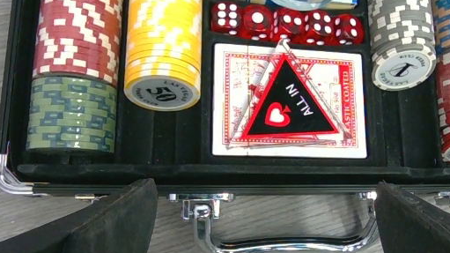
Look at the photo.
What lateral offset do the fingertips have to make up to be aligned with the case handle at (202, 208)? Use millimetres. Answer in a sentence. The lateral shift required before the jaws line up with the case handle at (202, 208) is 32 millimetres left.
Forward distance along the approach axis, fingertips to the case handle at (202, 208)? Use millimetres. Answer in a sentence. The along-axis distance from the fingertips to the case handle at (202, 208) works out to 19 millimetres.
